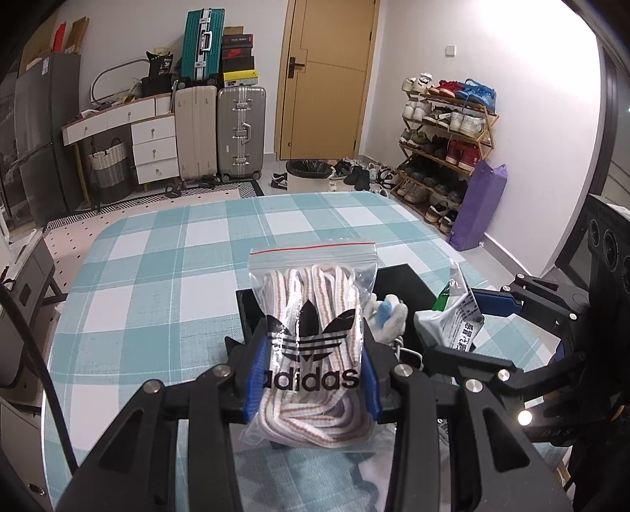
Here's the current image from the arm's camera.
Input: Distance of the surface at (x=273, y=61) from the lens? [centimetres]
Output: ~154.7 cm.
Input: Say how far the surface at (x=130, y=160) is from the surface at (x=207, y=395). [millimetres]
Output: ~2058 mm.
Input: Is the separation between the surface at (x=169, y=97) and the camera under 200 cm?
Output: Yes.
